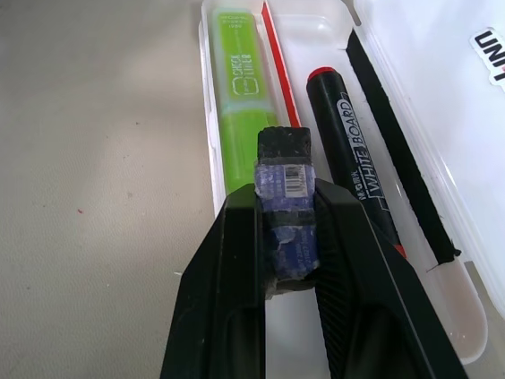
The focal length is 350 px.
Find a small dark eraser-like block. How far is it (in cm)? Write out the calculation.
Pixel: (278, 142)
Edges: (258, 144), (310, 145)
Apparent span = √((310 − 258)² + (145 − 144)²) = 52 px
True span ≈ 1.4 cm
Depth = focal length × true span / apparent span = 350 × 1.4 / 52 = 9.4 cm
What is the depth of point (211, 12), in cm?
19.3
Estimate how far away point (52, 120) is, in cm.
15.9
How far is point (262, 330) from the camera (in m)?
0.060
